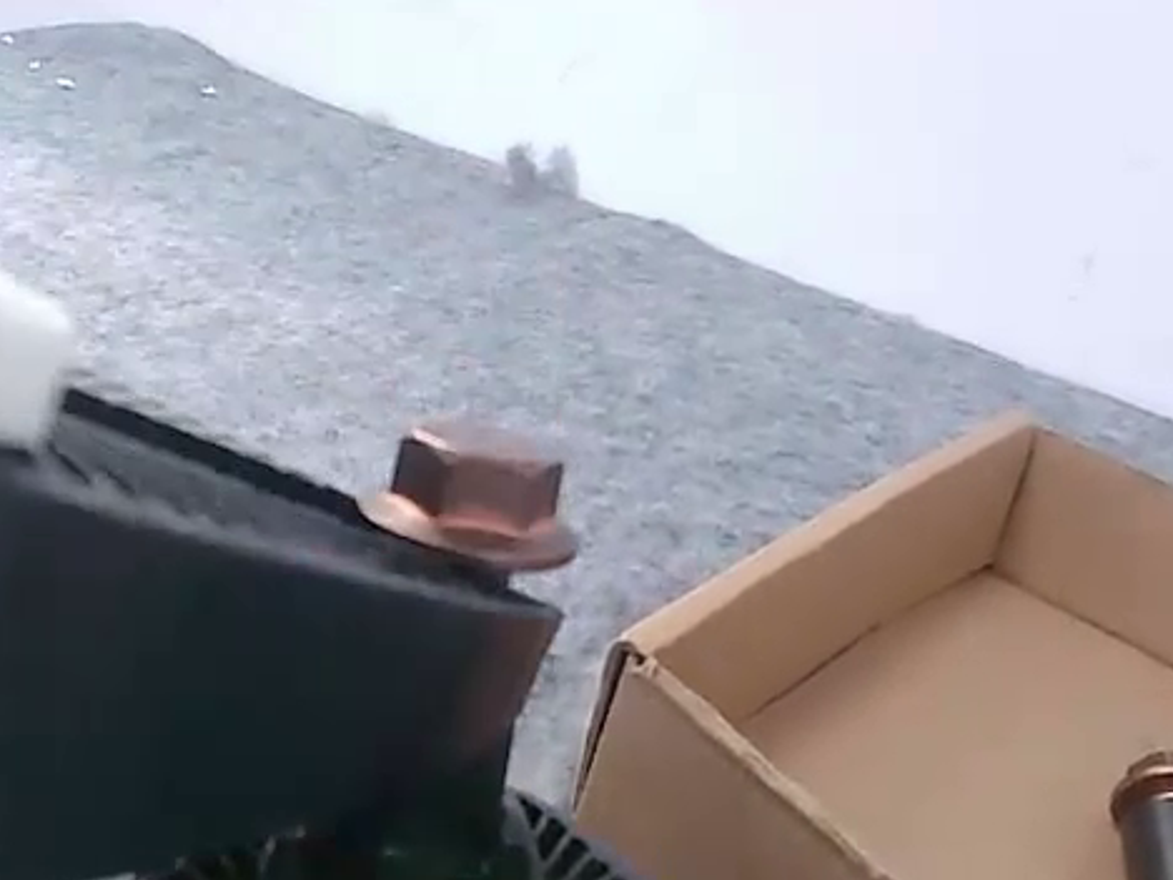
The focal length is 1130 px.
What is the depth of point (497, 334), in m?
0.37
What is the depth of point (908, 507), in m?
0.23
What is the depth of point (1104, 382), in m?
0.40
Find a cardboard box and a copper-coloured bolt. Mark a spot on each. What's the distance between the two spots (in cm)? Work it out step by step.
Cardboard box: pixel (860, 750), depth ≈ 22.2 cm
Copper-coloured bolt: pixel (469, 492), depth ≈ 10.1 cm
Gap in the image plane ≈ 8.6 cm
Depth gap = 22.2 - 10.1 = 12.1 cm
Straight-line distance = √(gap in the image plane² + depth gap²) = √(8.6² + 12.1²) = 14.8 cm
